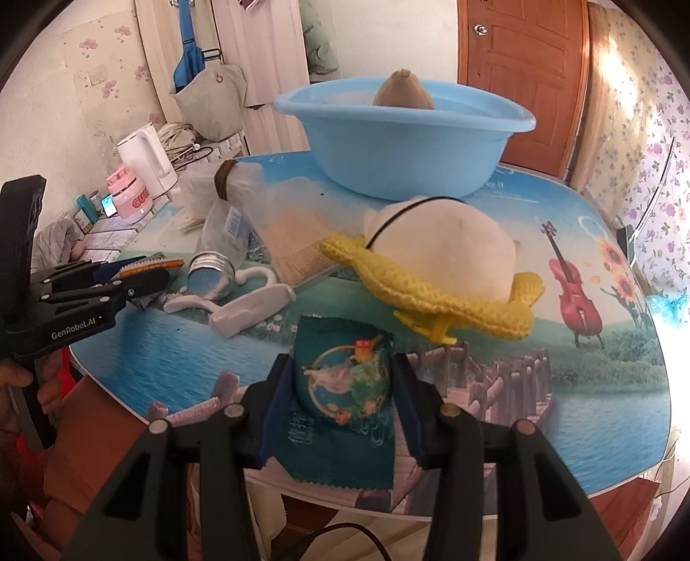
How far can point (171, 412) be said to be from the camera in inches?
4.79

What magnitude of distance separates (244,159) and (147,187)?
1.507 feet

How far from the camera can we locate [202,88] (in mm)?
623

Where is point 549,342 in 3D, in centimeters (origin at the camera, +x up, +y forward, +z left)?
(-3.2, 12.7, -13.0)

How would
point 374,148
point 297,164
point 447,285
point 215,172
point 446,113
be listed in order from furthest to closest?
point 297,164, point 215,172, point 374,148, point 446,113, point 447,285

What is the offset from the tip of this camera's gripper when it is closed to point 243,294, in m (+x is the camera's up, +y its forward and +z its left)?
(0.035, 0.045, 0.069)

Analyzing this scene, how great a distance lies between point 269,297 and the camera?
5.87 inches

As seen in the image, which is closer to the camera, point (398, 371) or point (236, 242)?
point (398, 371)

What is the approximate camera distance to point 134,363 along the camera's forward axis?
0.472 ft

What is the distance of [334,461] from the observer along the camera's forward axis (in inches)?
3.82

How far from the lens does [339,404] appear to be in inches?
4.00

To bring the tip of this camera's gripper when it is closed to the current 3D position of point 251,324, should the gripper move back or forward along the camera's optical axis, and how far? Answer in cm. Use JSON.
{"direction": "forward", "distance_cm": 2.5}

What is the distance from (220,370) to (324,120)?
176 millimetres

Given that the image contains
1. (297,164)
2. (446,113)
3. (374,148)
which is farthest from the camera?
(297,164)

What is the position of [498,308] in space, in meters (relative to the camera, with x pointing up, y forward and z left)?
(-0.006, 0.084, -0.056)

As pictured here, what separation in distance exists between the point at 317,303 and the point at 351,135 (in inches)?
4.66

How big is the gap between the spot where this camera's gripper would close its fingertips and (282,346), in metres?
0.039

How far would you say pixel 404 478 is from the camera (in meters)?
0.096

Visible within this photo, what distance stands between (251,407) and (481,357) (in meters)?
0.119

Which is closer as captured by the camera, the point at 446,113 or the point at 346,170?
the point at 446,113

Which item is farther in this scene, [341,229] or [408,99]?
[341,229]

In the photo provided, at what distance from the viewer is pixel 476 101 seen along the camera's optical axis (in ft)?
0.755

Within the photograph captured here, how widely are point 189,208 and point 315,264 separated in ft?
0.501

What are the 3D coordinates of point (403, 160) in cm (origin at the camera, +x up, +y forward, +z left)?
(9.4, 17.2, -4.5)

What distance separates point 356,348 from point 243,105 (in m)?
1.094

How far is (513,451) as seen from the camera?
0.054 metres

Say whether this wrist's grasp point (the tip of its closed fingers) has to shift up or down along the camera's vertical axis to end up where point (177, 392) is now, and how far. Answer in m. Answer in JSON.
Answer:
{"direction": "down", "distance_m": 0.025}
